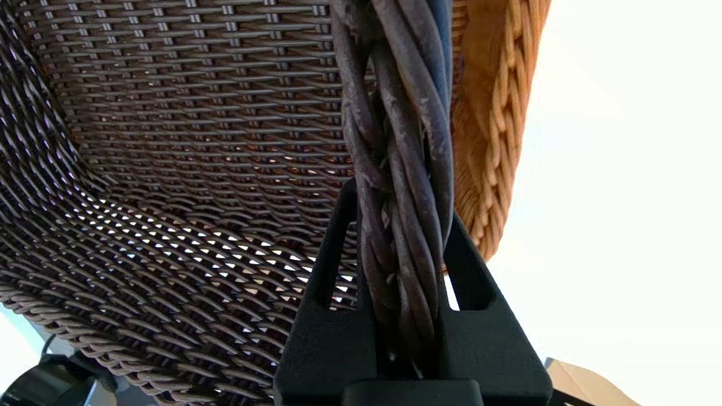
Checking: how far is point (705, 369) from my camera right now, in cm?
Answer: 31.6 cm.
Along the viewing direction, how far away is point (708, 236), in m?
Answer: 0.280 m.
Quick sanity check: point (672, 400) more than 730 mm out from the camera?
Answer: Nope.
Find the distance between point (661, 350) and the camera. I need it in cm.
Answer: 32.3 cm.
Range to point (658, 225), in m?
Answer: 0.290 m.
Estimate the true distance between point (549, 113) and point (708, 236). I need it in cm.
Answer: 13.8 cm.
